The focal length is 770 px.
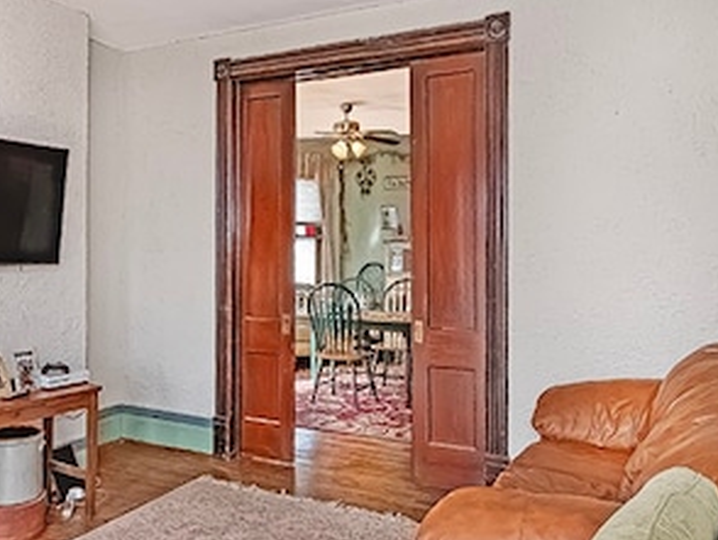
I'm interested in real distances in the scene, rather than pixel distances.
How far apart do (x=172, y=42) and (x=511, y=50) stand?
2303 millimetres

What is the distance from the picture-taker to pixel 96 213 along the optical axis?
526 centimetres

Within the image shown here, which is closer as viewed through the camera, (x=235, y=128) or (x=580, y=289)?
(x=580, y=289)

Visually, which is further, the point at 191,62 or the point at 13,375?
the point at 191,62

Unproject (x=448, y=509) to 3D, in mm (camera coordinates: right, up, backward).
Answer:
(200, -576, -1931)

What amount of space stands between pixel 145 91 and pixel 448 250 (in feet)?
7.97

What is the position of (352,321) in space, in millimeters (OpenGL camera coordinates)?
(-95, -464, -7138)

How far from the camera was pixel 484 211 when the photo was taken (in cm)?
440

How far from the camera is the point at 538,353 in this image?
168 inches

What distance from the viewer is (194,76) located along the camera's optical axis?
5.11 meters

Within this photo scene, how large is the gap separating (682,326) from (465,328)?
3.49ft

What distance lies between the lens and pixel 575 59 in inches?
164

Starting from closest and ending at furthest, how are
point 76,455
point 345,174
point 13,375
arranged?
point 13,375
point 76,455
point 345,174

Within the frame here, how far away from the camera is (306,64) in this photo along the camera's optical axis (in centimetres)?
478

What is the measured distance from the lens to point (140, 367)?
5336mm

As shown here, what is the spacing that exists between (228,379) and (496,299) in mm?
1847

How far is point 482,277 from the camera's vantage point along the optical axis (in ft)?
14.6

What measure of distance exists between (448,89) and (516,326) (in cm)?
139

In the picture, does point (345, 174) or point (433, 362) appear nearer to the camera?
point (433, 362)

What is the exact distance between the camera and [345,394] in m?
7.49

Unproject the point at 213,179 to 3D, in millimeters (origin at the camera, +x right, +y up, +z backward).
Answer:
(-993, 613, -5062)

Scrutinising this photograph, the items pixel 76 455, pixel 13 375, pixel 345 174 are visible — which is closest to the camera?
pixel 13 375

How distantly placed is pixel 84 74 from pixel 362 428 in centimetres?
334
